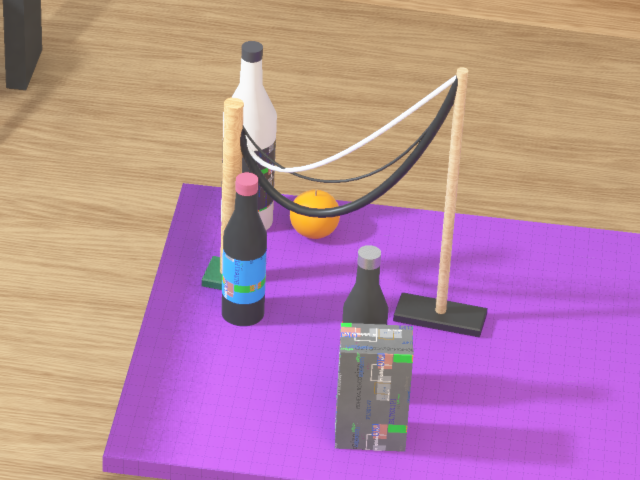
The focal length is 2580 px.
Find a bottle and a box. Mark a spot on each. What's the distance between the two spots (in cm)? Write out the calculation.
Bottle: pixel (244, 257), depth: about 350.1 cm
Box: pixel (373, 387), depth: about 331.6 cm
Offset across the image: about 23.9 cm
Depth offset = 350.1 - 331.6 = 18.5 cm
Straight-line distance = sqrt(offset across the image^2 + depth offset^2) = sqrt(23.9^2 + 18.5^2) = 30.2 cm
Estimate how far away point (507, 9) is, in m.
5.64
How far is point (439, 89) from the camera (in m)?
3.38
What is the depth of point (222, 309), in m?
3.58
